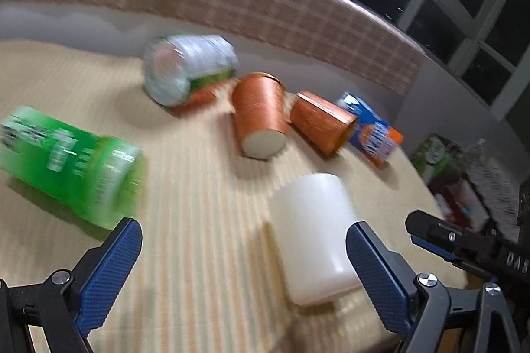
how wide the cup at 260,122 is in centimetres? 5.8 cm
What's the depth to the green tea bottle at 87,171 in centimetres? 14.5 cm
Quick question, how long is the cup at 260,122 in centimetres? 10.5 cm
